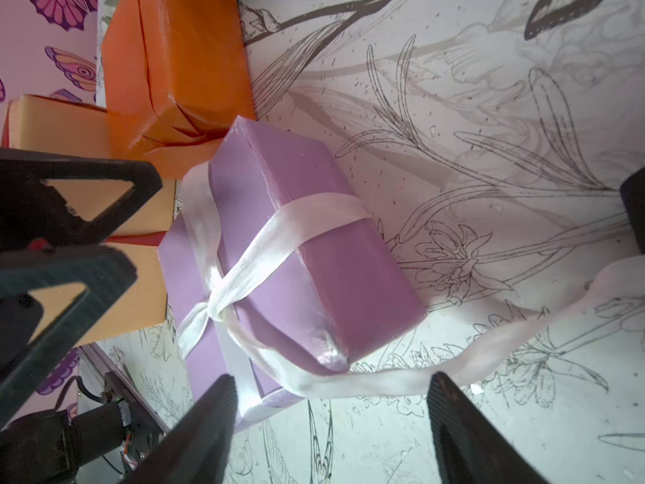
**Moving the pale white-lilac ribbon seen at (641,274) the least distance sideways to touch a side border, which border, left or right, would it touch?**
right

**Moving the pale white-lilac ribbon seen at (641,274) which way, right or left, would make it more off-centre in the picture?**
right

